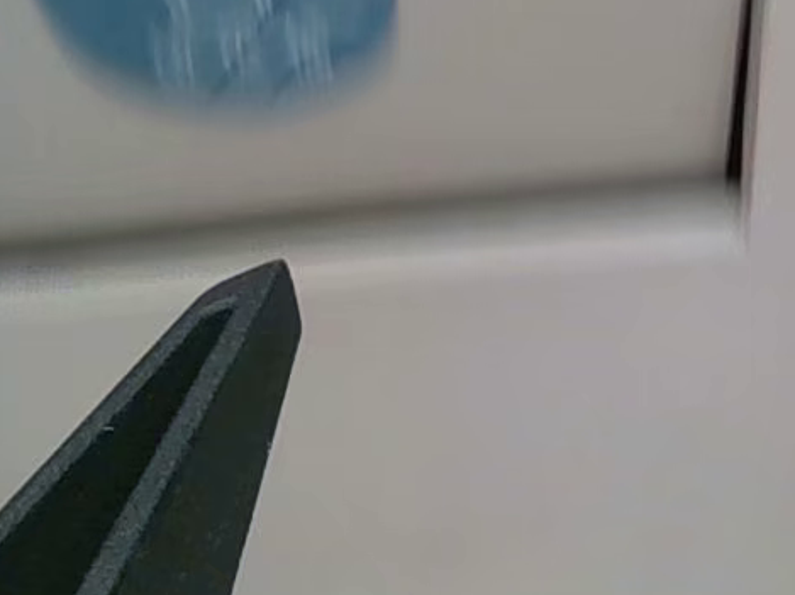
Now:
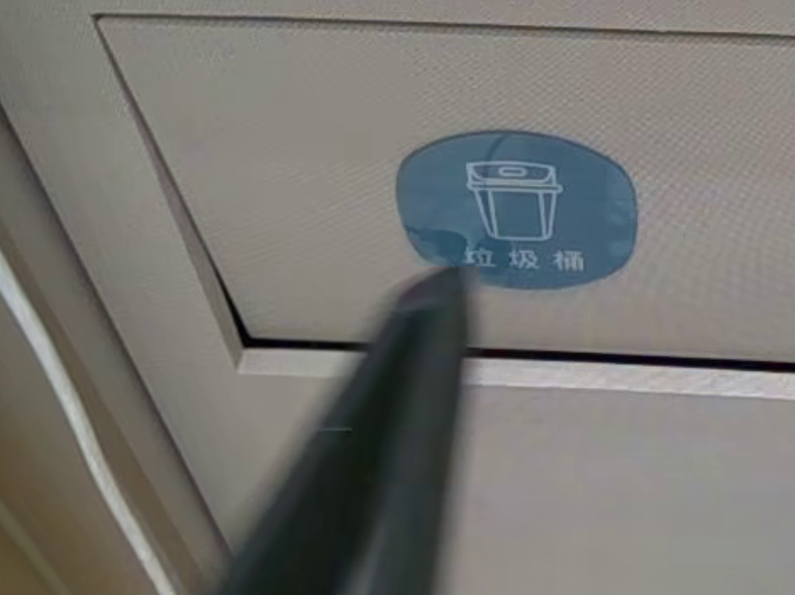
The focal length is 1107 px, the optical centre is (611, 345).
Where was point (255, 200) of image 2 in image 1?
out of view
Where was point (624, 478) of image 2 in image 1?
[458, 410]
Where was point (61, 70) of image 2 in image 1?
out of view
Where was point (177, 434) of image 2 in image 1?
out of view
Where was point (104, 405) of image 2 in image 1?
out of view
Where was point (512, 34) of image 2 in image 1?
out of view
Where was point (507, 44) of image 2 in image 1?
out of view
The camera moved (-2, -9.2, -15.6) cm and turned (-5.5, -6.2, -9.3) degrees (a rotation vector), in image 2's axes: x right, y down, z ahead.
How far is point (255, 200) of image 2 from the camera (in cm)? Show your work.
Match in image 1: out of view, so can't triangulate
Estimated depth ≈ 45.5 cm
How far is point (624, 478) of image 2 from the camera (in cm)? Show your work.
Match in image 1: (458, 410)
Lens distortion: small
With the camera's turn undone = (458, 410) rotated by (5.5, 6.2, 9.3) degrees = (579, 288)
Parallax in y = 288 - 478 = -190 px
Pixels from centre = 288 - 345 = -57 px
Depth = (focal length × move down - pixels from centre × move ahead) / parallax = (1107 × (-9.2) - (-57) × (-15.6)) / (-190) = (-10184.4 - 889.2) / (-190) = -11073.6 / (-190) = 58.3 cm
